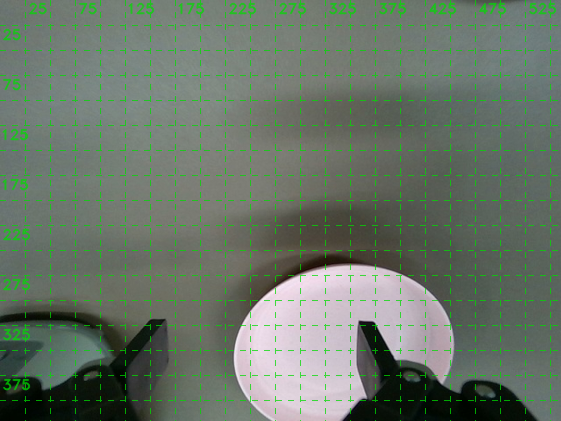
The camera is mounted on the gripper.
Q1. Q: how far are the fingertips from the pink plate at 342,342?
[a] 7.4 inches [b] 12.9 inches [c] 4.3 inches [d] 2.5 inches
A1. a

